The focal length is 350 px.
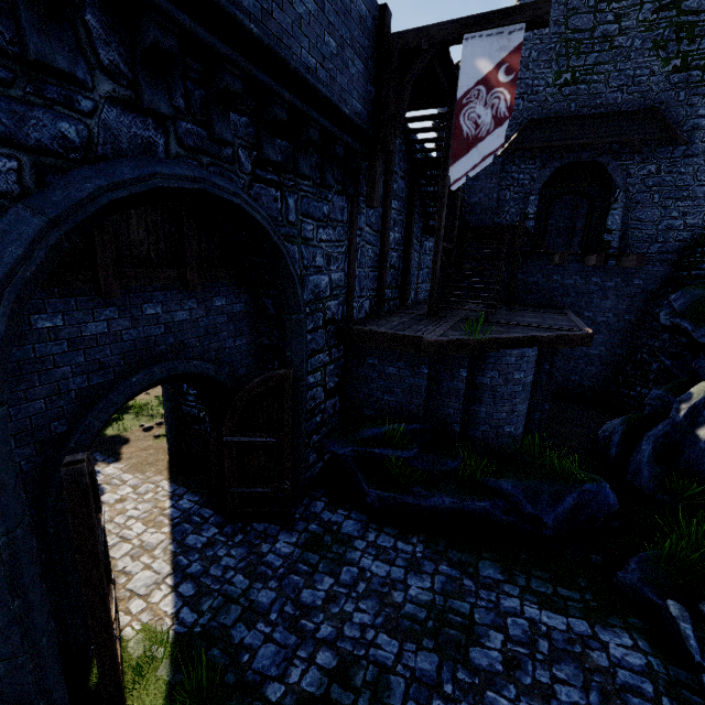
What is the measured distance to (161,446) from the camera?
416 inches

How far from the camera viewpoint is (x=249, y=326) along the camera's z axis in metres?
7.50

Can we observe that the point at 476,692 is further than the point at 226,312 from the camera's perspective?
No

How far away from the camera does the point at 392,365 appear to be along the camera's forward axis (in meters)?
9.28

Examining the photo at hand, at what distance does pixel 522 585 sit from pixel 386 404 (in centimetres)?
484

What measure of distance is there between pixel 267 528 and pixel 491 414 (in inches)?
241

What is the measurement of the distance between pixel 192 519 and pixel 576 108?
1984cm

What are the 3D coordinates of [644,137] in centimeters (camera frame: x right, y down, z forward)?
(1093, -805, 1317)

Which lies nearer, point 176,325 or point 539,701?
point 539,701

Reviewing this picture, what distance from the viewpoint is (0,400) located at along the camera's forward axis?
3.07 metres

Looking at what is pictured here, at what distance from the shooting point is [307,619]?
569 centimetres

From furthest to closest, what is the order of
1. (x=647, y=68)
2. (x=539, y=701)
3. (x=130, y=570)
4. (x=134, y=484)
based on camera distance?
(x=647, y=68) → (x=134, y=484) → (x=130, y=570) → (x=539, y=701)

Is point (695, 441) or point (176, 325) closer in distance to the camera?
point (176, 325)

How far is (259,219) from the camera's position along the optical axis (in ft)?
18.2

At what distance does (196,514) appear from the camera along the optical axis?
311 inches

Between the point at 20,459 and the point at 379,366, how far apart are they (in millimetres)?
7089

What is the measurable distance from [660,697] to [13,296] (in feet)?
26.6

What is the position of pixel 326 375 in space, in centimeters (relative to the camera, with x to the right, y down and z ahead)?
(-66, 57, 897)

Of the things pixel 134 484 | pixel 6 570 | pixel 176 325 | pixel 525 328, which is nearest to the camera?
pixel 6 570

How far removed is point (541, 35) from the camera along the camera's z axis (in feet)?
47.4

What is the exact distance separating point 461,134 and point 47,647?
9.98m

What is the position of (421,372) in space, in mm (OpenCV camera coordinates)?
(1756, 520, 8992)

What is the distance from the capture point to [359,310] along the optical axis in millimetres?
10172
